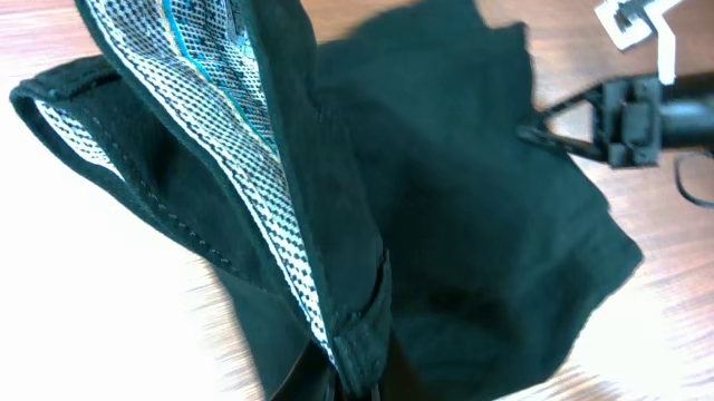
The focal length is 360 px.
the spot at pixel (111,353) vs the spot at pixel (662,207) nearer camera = spot at pixel (111,353)
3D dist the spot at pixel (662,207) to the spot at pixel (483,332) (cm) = 26.3
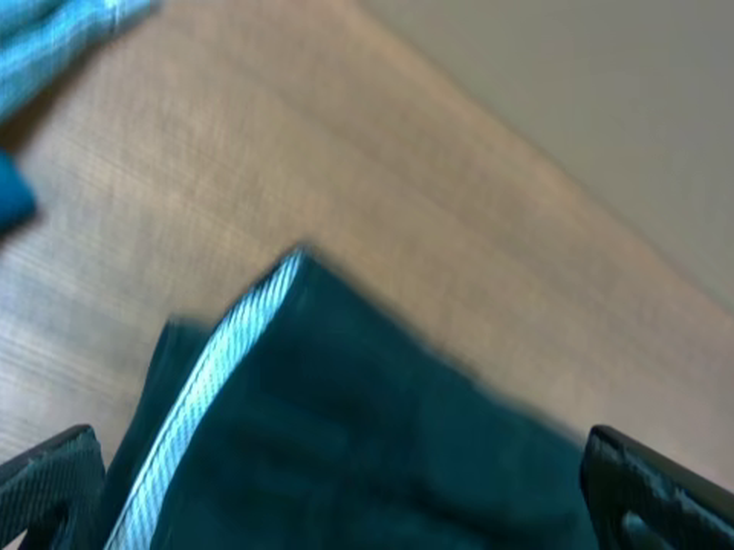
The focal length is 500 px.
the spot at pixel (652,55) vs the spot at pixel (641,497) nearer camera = spot at pixel (641,497)
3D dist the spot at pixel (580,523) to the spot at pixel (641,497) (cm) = 17.9
